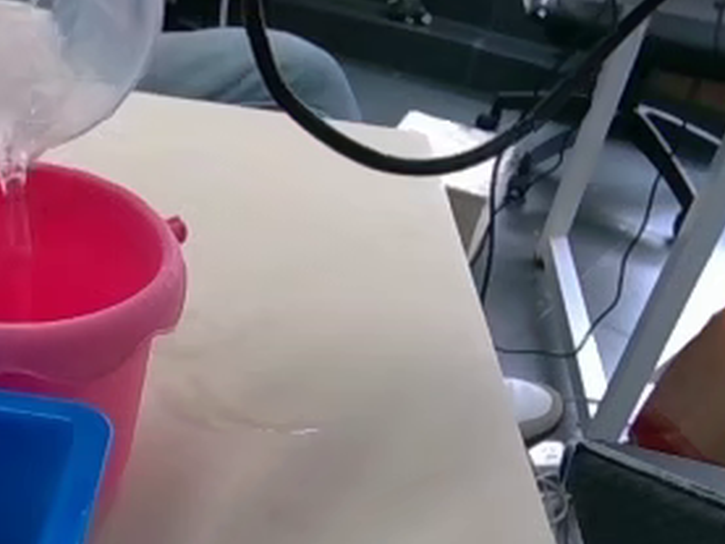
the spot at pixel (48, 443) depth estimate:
247 mm
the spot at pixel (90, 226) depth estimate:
334 mm
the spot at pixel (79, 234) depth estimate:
337 mm
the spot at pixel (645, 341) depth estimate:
1361 mm
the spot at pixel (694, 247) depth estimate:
1283 mm
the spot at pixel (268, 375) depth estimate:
412 mm
